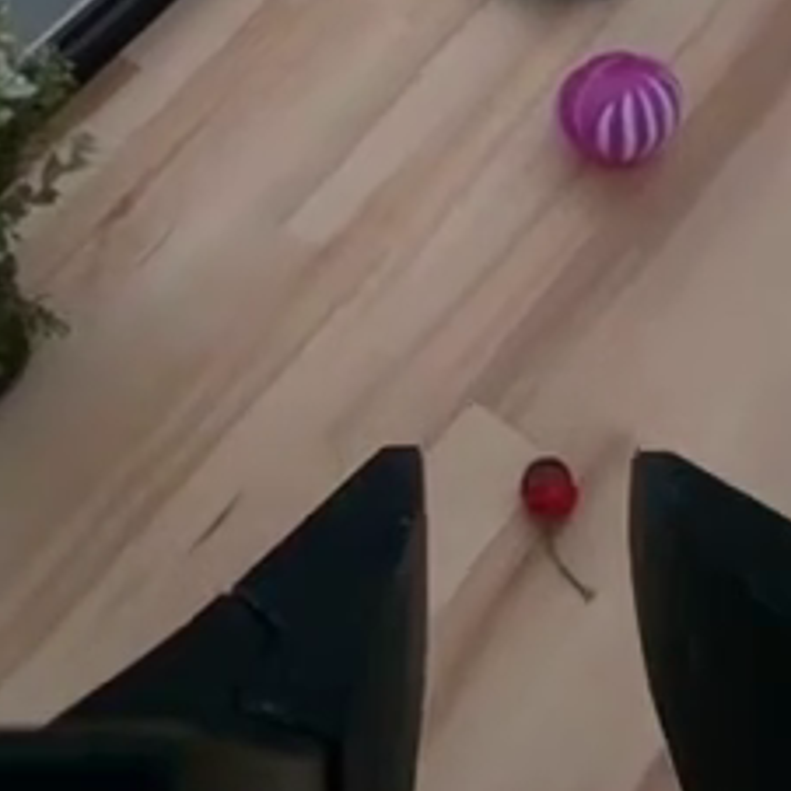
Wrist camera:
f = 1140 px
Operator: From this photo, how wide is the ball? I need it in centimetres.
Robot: 5.2 cm
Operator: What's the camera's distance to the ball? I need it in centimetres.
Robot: 47.7 cm
